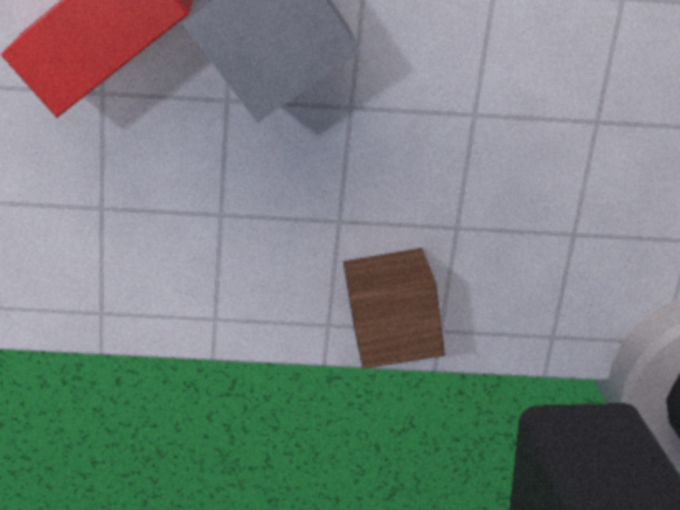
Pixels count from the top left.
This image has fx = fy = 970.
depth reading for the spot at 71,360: 130.6 centimetres
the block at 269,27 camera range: 34.4 centimetres
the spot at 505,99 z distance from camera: 41.3 centimetres
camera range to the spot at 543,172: 42.9 centimetres
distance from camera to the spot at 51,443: 136.0 centimetres
